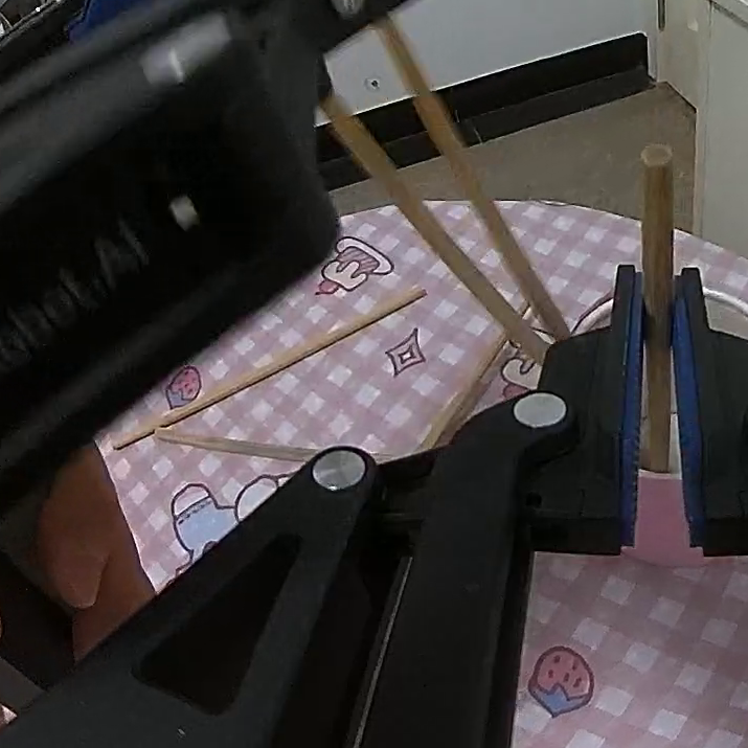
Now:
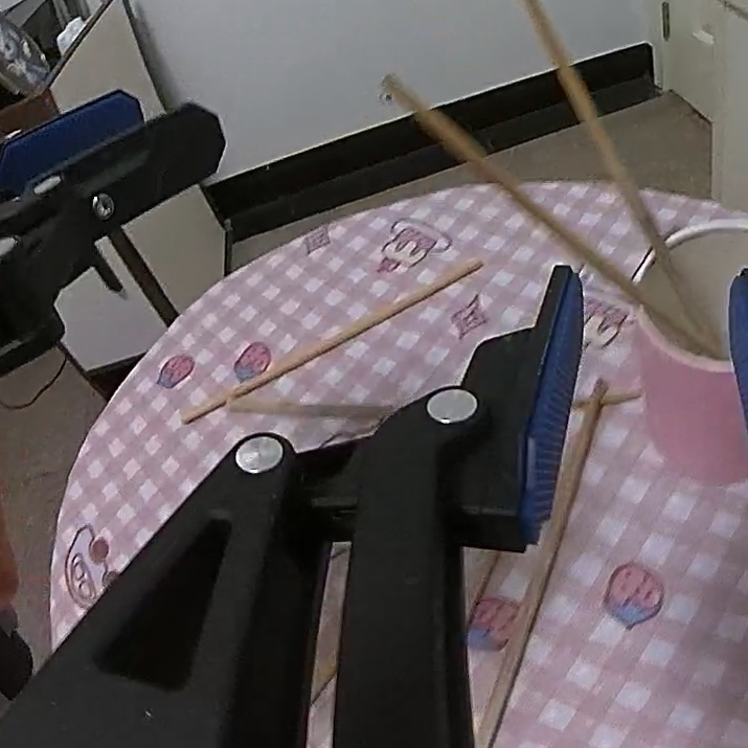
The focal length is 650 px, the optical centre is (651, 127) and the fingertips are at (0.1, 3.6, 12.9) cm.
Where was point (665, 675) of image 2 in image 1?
out of view
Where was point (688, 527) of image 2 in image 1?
[625, 613]
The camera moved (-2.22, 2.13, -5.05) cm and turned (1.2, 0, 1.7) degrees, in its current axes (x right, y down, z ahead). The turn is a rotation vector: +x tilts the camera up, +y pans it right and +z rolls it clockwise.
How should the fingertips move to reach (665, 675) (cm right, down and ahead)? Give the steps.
Match in image 1: out of view, so can't triangulate
Estimated depth: about 20.3 cm
Right of the camera: about 0.6 cm
Down from the camera: about 23.4 cm
From the fingertips = (right, down, depth) - fingertips = (0.6, 23.4, 20.3) - (0.1, 3.6, 12.9) = (0.5, 19.8, 7.4) cm
Would the fingertips close on that exact spot? no
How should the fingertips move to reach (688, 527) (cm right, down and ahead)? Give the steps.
Match in image 1: (625, 613)
Lens distortion: too large to triangulate
Estimated depth: about 26.6 cm
Right of the camera: about 1.8 cm
Down from the camera: about 19.0 cm
From the fingertips = (right, down, depth) - fingertips = (1.8, 19.0, 26.6) - (0.1, 3.6, 12.9) = (1.7, 15.4, 13.7) cm
Would the fingertips close on that exact spot? no
